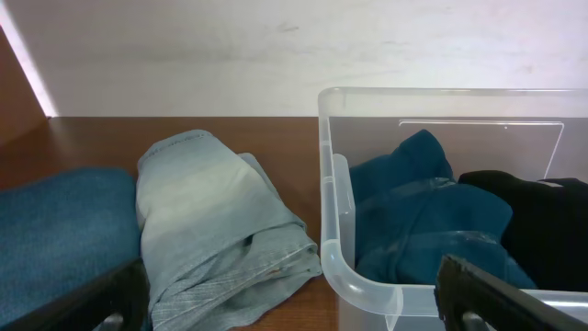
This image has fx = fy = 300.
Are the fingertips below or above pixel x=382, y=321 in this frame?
above
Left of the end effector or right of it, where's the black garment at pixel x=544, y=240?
right
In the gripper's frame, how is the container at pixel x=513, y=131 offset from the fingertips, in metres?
0.263 m right, 0.048 m down and 0.268 m forward
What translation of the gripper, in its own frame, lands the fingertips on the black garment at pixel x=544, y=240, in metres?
0.201 m right, 0.086 m down and 0.117 m forward
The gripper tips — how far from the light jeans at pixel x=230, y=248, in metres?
0.178 m
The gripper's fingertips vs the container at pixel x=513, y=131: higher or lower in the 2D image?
lower
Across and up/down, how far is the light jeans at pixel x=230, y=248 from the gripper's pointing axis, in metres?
0.056 m left and 0.107 m down
